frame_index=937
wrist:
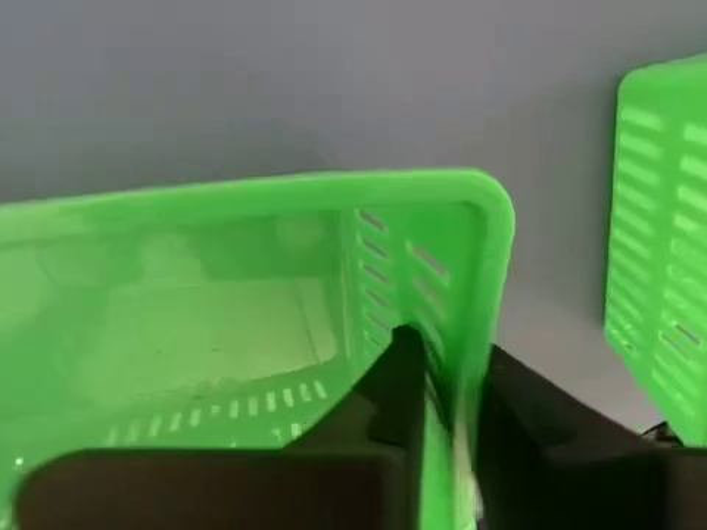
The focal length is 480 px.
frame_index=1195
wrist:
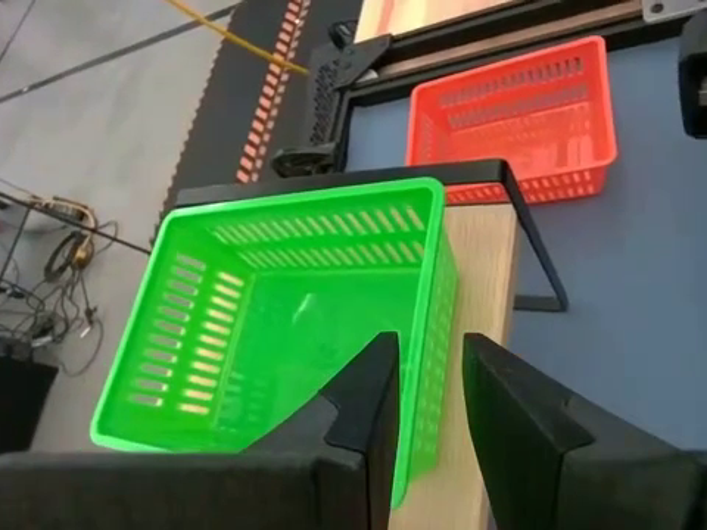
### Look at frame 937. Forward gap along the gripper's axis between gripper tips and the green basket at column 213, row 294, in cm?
1.5 centimeters

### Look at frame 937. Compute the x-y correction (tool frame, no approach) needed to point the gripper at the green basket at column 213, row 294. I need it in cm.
5.6 centimeters left / 0.8 centimeters up

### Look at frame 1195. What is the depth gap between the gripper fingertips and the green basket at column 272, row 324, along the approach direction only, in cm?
14.0 centimeters

